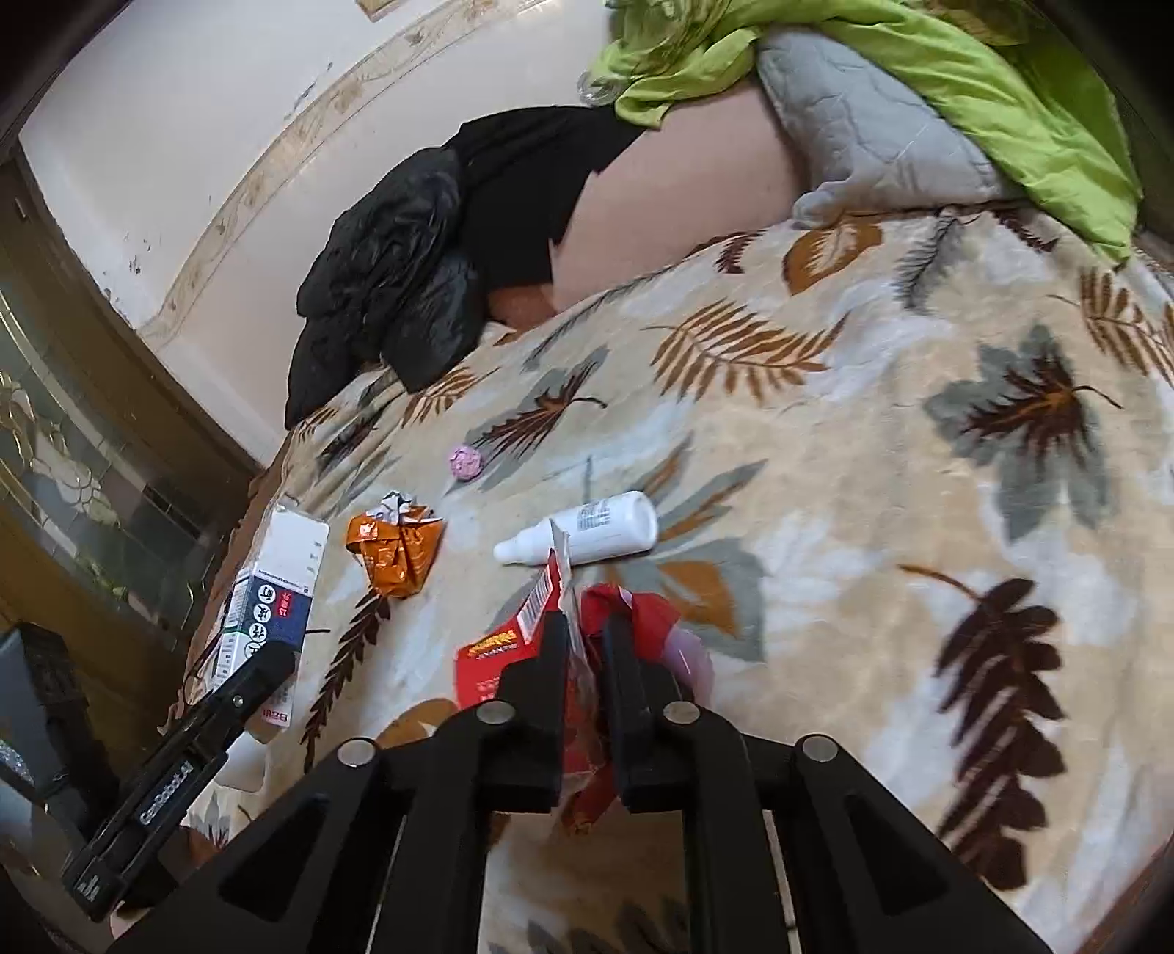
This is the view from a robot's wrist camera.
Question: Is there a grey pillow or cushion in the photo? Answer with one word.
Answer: Yes

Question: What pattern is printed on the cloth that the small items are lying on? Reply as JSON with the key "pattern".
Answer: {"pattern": "leaves"}

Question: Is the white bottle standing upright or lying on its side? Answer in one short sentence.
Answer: The white bottle is lying on its side.

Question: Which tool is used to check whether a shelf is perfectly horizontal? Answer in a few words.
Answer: A spirit level

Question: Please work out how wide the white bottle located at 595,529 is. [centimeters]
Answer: 3.0 cm

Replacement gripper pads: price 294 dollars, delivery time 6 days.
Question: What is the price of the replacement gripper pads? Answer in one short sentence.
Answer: The replacement gripper pads cost 294 dollars.

